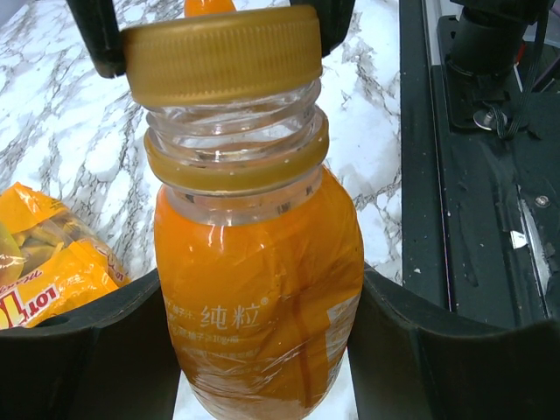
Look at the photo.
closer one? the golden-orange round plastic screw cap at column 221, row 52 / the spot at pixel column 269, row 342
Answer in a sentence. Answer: In this photo, of the golden-orange round plastic screw cap at column 221, row 52 and the spot at pixel column 269, row 342, the one closer to the camera is the golden-orange round plastic screw cap at column 221, row 52.
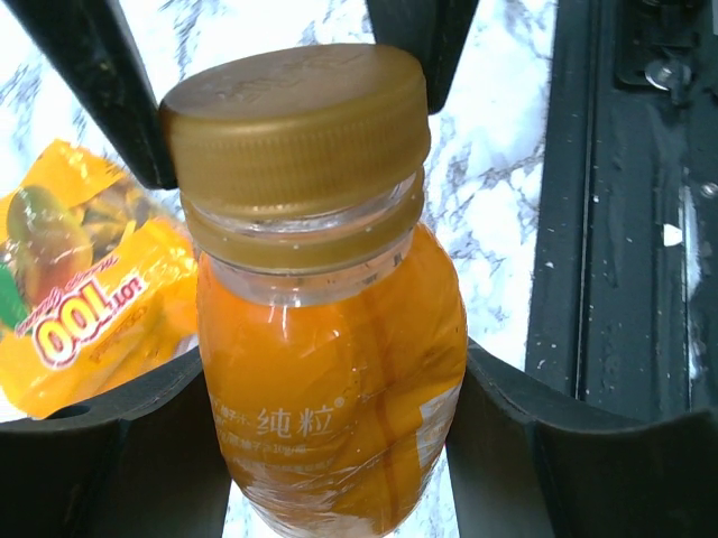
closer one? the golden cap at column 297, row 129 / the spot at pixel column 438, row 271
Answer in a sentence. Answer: In this photo, of the golden cap at column 297, row 129 and the spot at pixel column 438, row 271, the one closer to the camera is the golden cap at column 297, row 129.
